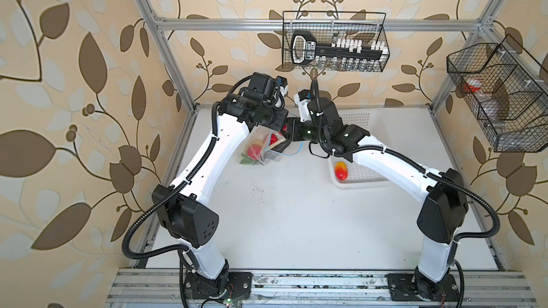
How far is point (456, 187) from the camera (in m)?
0.452
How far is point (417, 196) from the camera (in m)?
0.491
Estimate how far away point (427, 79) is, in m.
1.131
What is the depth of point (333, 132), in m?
0.634
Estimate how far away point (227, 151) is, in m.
0.493
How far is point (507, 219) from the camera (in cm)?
83.6
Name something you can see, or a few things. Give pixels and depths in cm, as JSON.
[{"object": "side wire basket", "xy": [498, 87], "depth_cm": 82.0}, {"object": "black tool in basket", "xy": [341, 54], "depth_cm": 84.4}, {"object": "red white item in basket", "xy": [473, 85], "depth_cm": 81.8}]
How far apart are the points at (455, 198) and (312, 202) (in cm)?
51.7
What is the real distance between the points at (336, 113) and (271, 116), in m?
0.168
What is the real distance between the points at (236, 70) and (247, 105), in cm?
62.3
